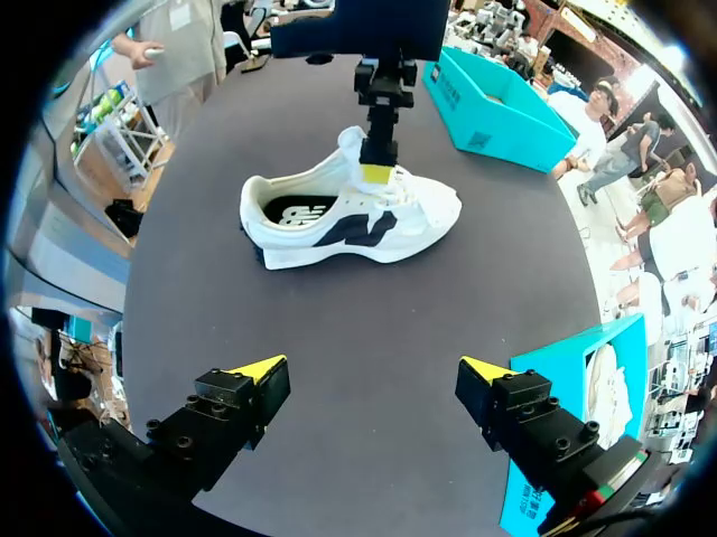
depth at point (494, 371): 8.3 cm
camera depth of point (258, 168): 34.5 cm
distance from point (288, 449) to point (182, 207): 42.1 cm
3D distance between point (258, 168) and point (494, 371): 42.7 cm
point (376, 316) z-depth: 29.6 cm
